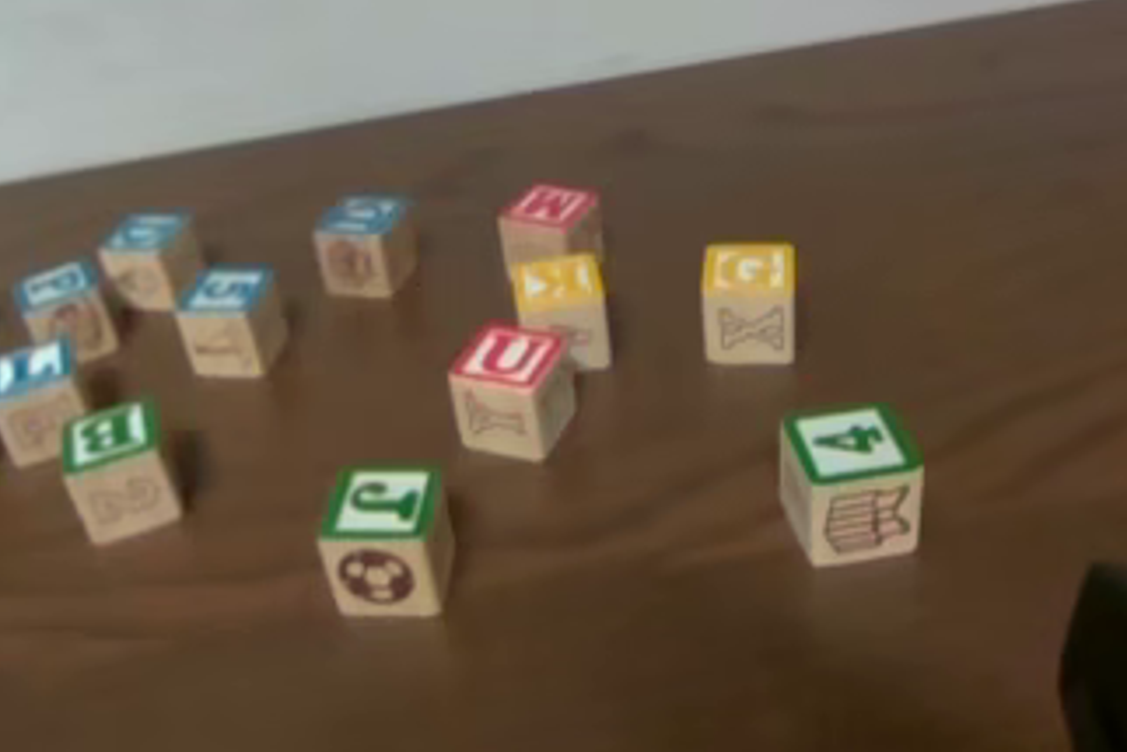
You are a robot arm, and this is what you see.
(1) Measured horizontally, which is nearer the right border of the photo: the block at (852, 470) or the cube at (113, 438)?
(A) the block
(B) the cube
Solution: A
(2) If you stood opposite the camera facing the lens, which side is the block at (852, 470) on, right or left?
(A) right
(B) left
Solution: B
